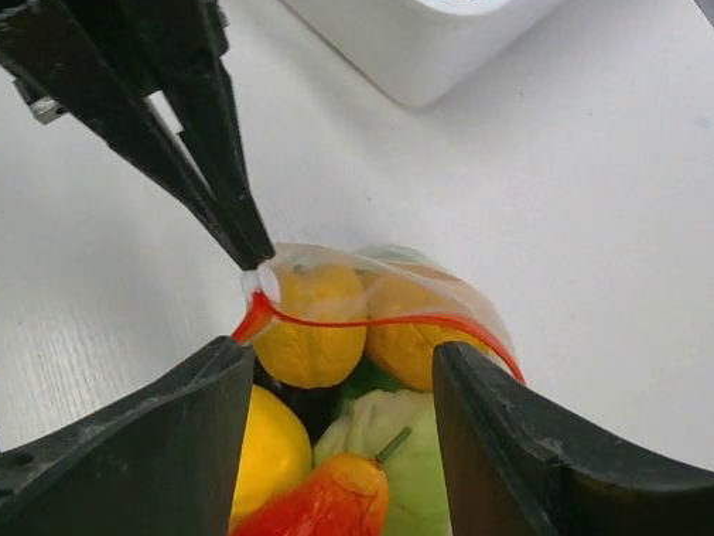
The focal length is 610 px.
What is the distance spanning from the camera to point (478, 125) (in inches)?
20.53

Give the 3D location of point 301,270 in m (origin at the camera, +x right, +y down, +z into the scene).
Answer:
(-0.023, 0.001, 0.250)

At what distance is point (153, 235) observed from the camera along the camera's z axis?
453 millimetres

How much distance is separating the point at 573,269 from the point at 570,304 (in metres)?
0.030

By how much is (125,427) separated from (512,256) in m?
0.424

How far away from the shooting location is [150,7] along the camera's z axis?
0.158 meters

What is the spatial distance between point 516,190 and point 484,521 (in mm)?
424

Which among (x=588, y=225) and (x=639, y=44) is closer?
(x=588, y=225)

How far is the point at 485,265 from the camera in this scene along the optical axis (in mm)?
476

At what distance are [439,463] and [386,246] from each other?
9.30 inches

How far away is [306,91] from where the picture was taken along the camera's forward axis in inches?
20.24

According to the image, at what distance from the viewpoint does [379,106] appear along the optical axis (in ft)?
1.696

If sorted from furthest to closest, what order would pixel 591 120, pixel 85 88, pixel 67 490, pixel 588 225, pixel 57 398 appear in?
pixel 591 120 → pixel 588 225 → pixel 57 398 → pixel 85 88 → pixel 67 490

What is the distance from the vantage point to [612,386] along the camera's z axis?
17.79 inches

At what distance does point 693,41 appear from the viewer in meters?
0.585

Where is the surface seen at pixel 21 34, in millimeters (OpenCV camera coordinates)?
(-81, -56, 146)

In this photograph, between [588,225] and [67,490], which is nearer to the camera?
[67,490]

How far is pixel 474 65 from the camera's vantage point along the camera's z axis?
50.4 centimetres

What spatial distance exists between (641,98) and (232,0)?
0.377m

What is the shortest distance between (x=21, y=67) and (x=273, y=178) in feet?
1.081

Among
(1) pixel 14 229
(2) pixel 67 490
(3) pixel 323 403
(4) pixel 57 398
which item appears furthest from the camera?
(1) pixel 14 229

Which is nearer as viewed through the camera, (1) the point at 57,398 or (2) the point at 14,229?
(1) the point at 57,398

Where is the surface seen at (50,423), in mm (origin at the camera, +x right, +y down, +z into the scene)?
(-203, 103, 398)
